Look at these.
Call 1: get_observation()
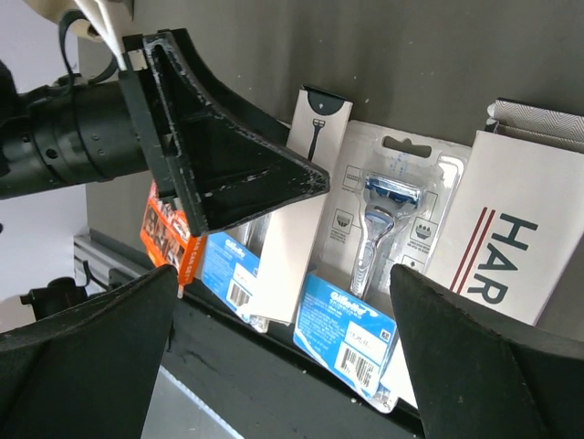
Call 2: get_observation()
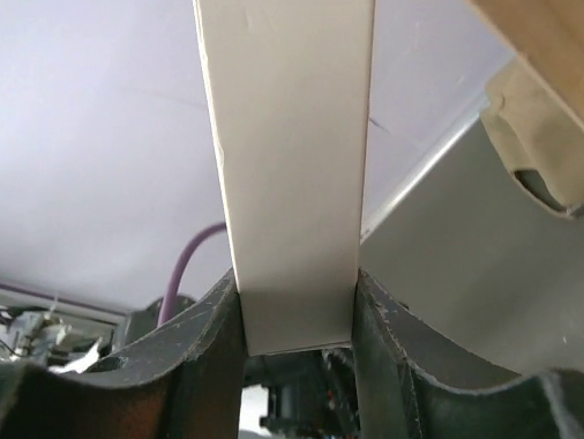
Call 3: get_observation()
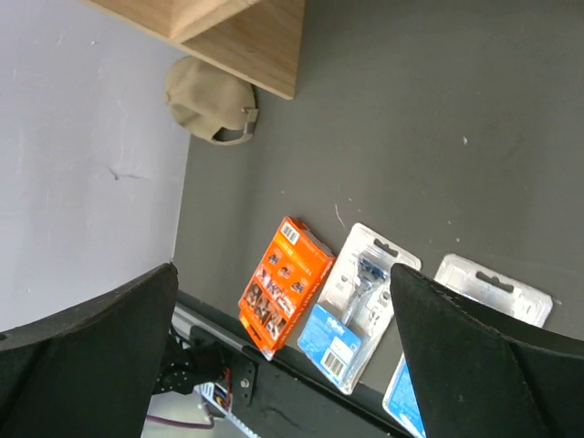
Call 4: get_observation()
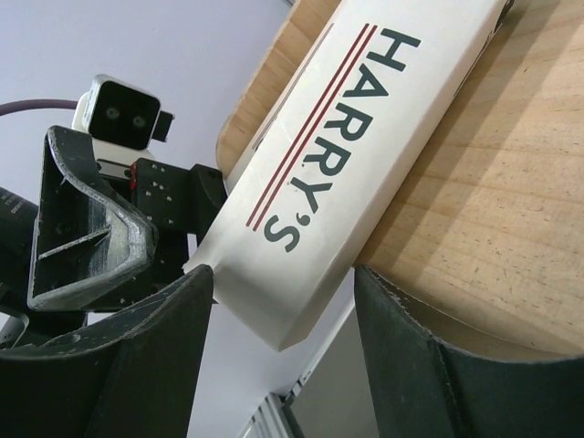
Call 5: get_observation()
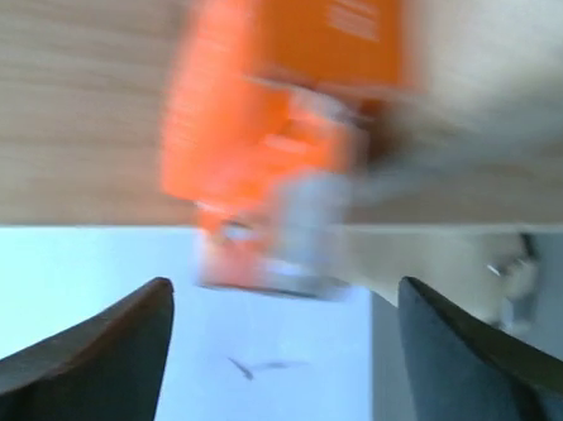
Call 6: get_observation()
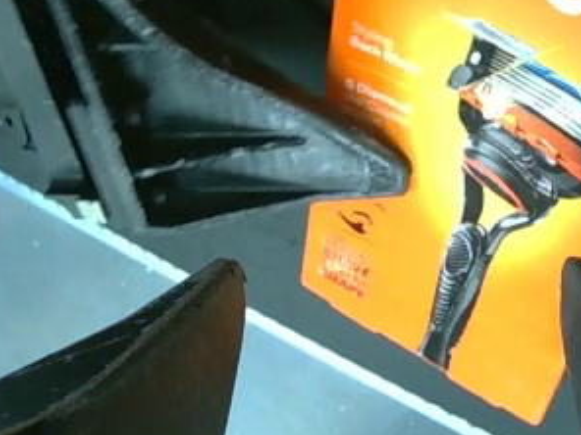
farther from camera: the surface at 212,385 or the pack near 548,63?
pack near 548,63
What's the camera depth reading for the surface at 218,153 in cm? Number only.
22.6
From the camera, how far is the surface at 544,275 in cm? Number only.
21.5
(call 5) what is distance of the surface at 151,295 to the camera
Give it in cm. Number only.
12.4
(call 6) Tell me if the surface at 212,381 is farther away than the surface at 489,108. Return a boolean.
false
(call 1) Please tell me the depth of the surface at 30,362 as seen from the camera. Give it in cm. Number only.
6.5
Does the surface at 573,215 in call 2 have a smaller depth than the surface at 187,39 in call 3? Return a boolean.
false
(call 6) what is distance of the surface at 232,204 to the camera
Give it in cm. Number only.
23.8
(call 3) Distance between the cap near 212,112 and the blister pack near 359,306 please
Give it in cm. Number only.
39.8
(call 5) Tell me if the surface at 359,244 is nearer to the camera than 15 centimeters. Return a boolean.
false
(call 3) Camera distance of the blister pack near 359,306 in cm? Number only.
44.5
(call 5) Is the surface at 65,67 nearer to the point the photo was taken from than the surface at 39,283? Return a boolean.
true
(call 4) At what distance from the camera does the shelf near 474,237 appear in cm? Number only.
12.0
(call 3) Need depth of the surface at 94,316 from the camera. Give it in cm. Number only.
8.9
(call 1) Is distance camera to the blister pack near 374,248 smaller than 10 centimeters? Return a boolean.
false
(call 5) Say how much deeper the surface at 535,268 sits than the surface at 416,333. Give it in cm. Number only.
18.2
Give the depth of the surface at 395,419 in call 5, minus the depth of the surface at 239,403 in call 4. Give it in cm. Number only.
-37.2
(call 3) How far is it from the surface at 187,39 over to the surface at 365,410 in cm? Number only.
49.6
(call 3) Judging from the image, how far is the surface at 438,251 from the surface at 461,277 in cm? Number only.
3.7
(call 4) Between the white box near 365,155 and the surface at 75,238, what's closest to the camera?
white box near 365,155
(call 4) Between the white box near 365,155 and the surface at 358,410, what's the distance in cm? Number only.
62.2
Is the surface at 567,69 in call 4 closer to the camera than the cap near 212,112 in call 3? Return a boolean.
true
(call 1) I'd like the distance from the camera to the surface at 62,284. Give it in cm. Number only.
46.8
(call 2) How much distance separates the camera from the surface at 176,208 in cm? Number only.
73.8
